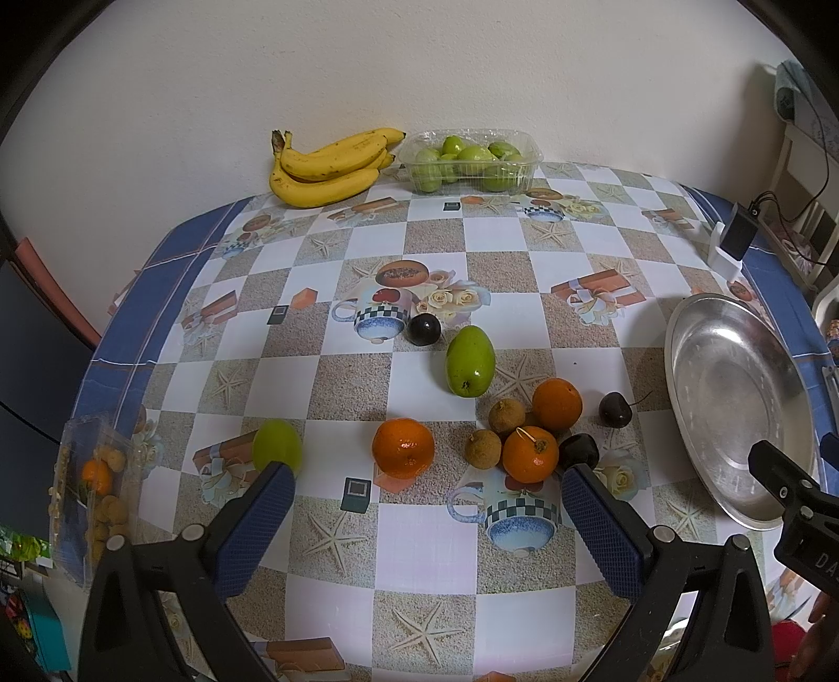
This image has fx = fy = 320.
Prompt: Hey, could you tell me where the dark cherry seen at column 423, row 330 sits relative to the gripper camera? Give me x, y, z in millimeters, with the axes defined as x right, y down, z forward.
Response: (-1, -31, 257)

